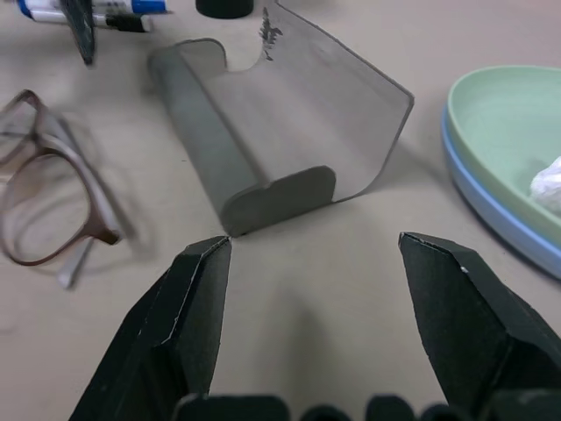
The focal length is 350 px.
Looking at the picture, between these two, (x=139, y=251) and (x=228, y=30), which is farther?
(x=228, y=30)

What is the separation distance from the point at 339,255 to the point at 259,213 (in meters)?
0.040

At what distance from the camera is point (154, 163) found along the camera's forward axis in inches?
7.22

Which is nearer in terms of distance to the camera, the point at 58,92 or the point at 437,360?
the point at 437,360

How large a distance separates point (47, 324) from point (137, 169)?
0.277 ft

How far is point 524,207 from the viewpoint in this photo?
0.137 m

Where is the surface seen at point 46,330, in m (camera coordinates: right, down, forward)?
(-0.083, 0.043, 0.123)

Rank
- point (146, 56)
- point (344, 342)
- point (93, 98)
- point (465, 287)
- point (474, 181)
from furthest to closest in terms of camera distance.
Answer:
point (146, 56)
point (93, 98)
point (474, 181)
point (344, 342)
point (465, 287)

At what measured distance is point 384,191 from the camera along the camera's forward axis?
180 millimetres

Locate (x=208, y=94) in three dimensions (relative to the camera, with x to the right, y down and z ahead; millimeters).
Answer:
(-37, -63, 185)

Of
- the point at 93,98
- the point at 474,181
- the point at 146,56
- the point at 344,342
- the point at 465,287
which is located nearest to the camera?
the point at 465,287

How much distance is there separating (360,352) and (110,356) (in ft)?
0.305

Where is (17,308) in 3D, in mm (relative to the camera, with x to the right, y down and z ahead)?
(-96, 36, 126)

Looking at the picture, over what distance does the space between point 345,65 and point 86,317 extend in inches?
6.46

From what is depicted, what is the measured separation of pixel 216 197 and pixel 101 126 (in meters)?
0.104

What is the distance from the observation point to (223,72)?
0.798ft

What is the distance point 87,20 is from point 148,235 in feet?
0.446

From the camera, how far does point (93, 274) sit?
0.452 feet

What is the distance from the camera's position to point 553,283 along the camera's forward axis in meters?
0.149

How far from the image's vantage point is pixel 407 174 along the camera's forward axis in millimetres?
189

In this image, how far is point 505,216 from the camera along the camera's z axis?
5.69 inches

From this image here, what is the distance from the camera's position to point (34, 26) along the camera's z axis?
27.7cm

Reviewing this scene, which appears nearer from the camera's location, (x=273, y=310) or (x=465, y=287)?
(x=465, y=287)
